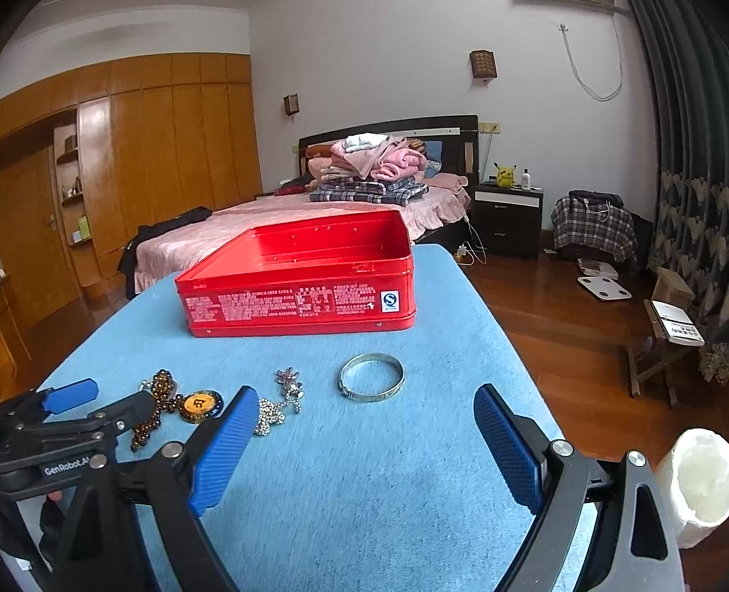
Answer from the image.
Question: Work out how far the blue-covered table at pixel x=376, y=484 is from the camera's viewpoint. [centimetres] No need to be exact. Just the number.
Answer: 13

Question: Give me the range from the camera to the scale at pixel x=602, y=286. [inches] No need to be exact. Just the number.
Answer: 51

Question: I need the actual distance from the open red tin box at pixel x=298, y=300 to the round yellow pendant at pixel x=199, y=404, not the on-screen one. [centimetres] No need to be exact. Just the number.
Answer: 12

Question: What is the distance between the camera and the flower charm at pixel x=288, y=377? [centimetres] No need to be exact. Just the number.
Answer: 21

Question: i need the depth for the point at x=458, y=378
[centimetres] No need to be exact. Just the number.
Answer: 20

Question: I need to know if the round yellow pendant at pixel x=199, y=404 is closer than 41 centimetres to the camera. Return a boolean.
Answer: True

